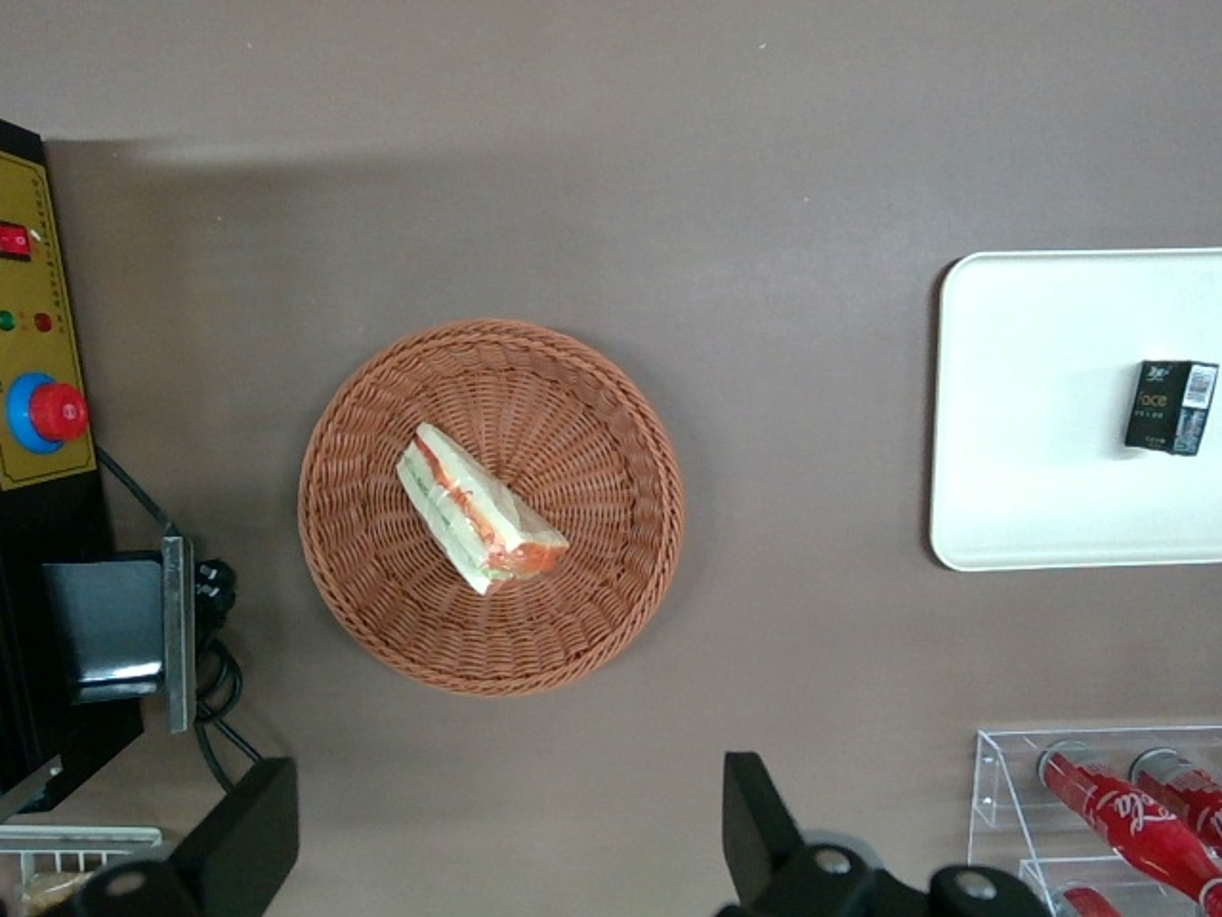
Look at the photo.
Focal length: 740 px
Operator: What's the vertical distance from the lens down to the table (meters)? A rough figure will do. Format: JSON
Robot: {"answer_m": 0.61}
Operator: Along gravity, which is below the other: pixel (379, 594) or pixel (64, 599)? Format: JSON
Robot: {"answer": "pixel (379, 594)"}
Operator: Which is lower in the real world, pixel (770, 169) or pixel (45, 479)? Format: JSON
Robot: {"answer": "pixel (770, 169)"}
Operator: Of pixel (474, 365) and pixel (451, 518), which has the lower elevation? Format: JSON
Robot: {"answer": "pixel (474, 365)"}
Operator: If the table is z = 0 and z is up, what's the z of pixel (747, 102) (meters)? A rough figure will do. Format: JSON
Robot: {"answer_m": 0.00}
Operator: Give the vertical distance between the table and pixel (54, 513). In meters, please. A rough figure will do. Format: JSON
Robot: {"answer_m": 0.06}
